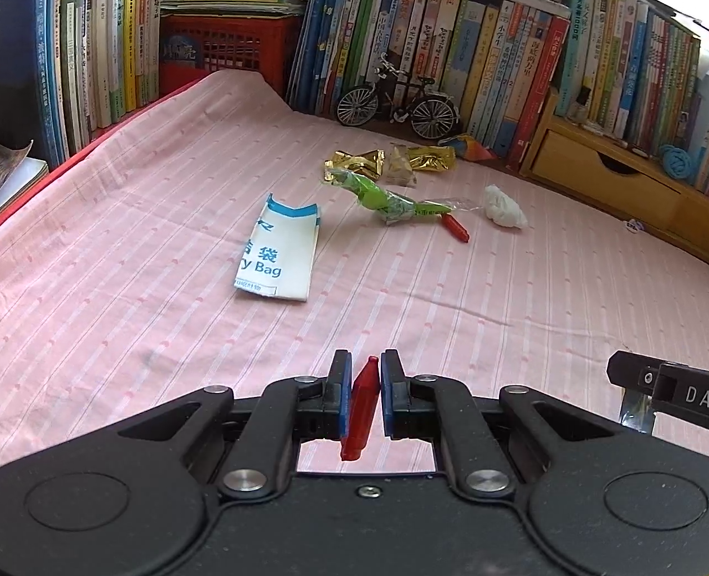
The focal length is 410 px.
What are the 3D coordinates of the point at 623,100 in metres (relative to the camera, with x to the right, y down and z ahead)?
(0.403, -0.275, 0.477)

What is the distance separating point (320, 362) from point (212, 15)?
514 millimetres

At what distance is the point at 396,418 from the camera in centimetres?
10.2

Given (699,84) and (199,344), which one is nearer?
(199,344)

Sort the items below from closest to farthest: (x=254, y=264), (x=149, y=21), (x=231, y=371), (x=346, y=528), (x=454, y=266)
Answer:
1. (x=346, y=528)
2. (x=231, y=371)
3. (x=254, y=264)
4. (x=454, y=266)
5. (x=149, y=21)

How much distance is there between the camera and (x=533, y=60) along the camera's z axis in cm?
46.9

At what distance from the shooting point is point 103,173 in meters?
0.38

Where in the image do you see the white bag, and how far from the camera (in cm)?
(279, 249), 37.3 cm

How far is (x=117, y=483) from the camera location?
55 mm

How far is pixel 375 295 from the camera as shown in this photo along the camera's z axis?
0.36 m

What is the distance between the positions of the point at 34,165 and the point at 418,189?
0.45 meters

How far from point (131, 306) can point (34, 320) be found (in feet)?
0.32

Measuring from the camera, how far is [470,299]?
0.37m

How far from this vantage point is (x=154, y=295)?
32.1 cm

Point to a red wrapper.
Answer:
(362, 410)

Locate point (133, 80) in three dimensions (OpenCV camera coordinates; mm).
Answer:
(-343, -309, 510)

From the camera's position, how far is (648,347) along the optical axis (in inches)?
14.14

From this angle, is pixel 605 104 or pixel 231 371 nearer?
pixel 231 371

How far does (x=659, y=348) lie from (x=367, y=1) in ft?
1.88
